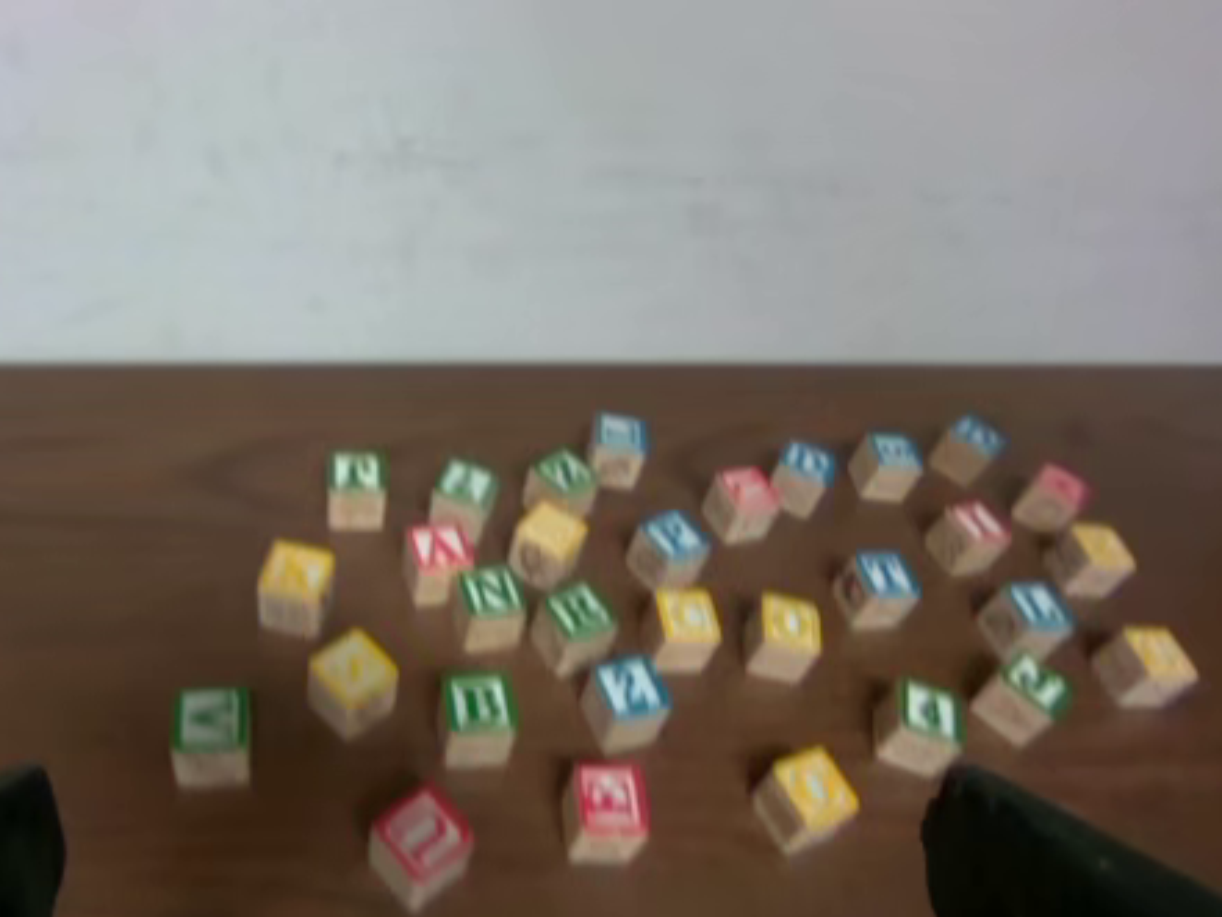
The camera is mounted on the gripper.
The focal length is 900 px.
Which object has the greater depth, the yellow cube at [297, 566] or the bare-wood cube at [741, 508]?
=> the bare-wood cube
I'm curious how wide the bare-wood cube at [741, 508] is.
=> 4.2 cm
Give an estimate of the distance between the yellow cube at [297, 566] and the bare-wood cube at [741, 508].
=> 25.2 cm
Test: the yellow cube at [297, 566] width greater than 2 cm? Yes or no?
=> yes
